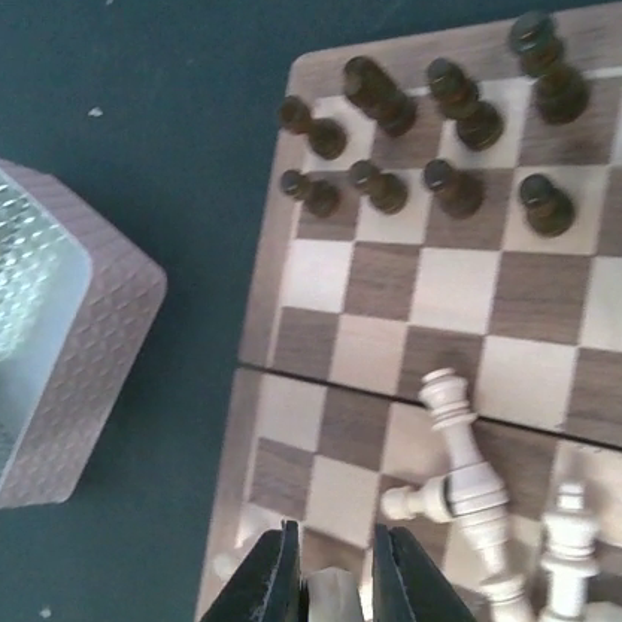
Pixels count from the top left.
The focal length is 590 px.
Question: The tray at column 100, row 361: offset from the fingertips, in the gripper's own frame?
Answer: 131 millimetres left, 76 millimetres down, 221 millimetres forward

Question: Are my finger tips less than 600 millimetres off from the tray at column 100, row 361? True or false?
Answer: true

